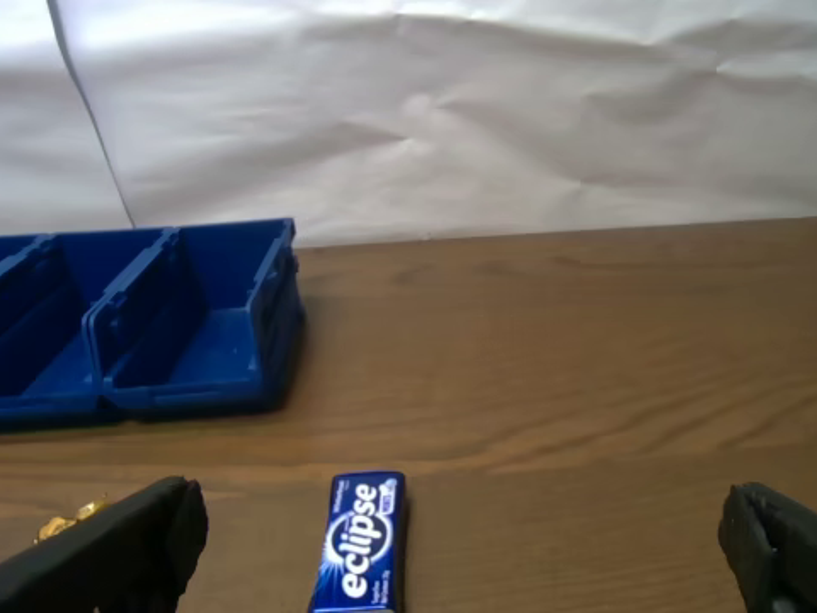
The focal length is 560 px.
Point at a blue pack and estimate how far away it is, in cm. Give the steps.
Position in the image: (359, 579)
Edge pixels: (324, 540), (404, 545)
Size in the image = sqrt((404 - 324)^2 + (545 - 540)^2) = 80 px
Real size ≈ 3.8 cm
Depth = focal length * real size / size in the image = 560 * 3.8 / 80 = 26.6 cm
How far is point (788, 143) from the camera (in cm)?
59.0
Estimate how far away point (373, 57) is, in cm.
49.9
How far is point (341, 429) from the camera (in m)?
0.360
